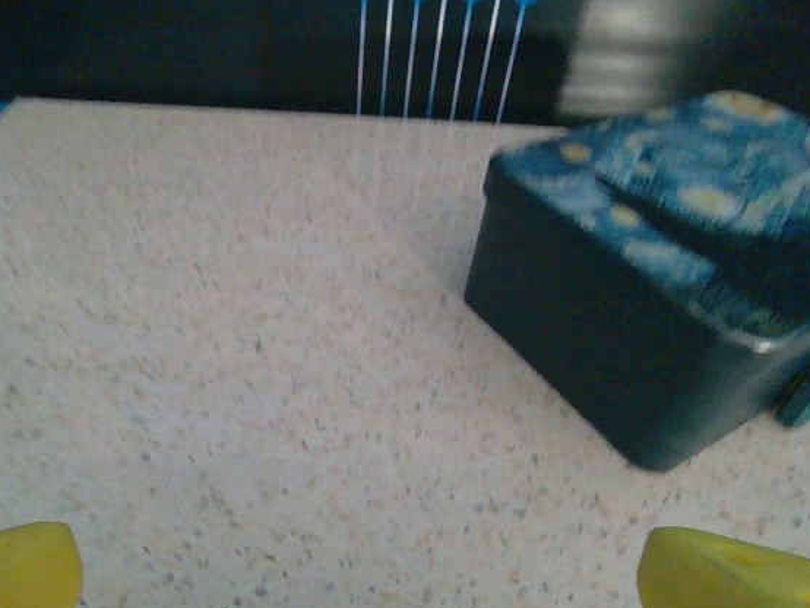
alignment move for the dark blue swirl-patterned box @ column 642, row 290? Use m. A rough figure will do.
0.09 meters to the right, 0.00 meters up.
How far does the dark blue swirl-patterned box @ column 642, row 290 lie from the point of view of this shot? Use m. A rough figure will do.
About 0.19 meters.
